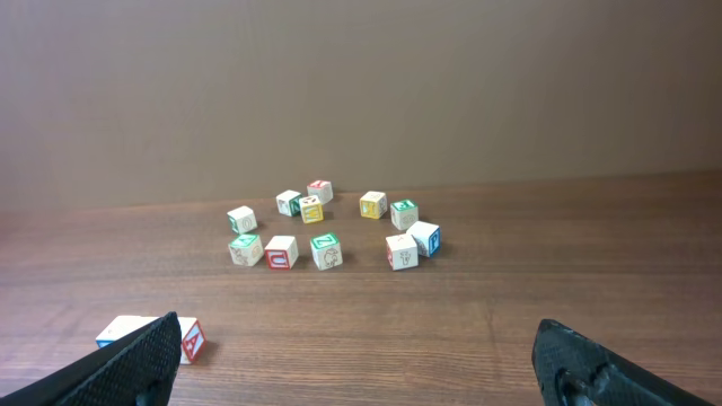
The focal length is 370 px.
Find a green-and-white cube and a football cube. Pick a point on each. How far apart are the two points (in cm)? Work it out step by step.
Green-and-white cube: pixel (324, 243), depth ≈ 44.1 cm
Football cube: pixel (424, 231), depth ≈ 43.8 cm
Difference across the image ≈ 12.1 cm
Depth difference = 44.1 - 43.8 = 0.3 cm
Distance = √(difference across the image² + depth difference²) = √(12.1² + 0.3²) = 12.1 cm
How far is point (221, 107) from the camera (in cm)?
60.4
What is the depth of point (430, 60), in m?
0.542
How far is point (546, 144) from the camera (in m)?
0.580
